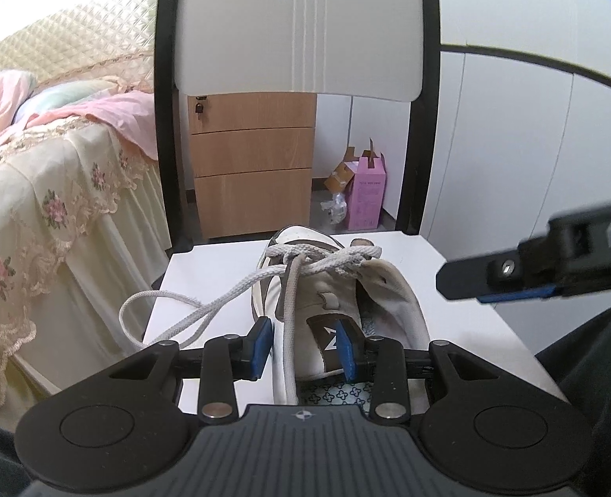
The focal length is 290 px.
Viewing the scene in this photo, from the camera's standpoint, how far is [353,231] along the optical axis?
3.955 feet

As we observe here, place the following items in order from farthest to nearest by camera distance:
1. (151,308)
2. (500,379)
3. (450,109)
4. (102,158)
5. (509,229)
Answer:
(450,109) → (509,229) → (151,308) → (102,158) → (500,379)

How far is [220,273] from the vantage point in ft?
1.03

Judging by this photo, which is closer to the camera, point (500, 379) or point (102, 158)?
point (500, 379)

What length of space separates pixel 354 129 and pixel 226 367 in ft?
4.68

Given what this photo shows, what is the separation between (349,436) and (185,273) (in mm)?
297

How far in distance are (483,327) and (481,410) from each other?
24.6 centimetres

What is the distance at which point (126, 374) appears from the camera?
6.9 centimetres

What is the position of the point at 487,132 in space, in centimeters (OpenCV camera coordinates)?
(46.5, -29.8, 60.6)

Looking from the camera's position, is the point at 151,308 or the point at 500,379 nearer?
the point at 500,379

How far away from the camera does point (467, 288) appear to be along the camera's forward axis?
106mm

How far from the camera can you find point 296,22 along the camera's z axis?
25.8 centimetres

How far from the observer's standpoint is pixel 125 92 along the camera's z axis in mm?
844

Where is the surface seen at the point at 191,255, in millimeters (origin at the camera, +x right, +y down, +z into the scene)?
(-140, 8, 342)

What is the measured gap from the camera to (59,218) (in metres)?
0.28

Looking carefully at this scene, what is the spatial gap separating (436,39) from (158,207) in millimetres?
733

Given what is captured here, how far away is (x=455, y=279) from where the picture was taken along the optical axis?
11.2 cm

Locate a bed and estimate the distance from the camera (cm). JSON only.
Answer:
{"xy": [52, 212], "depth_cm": 26.7}
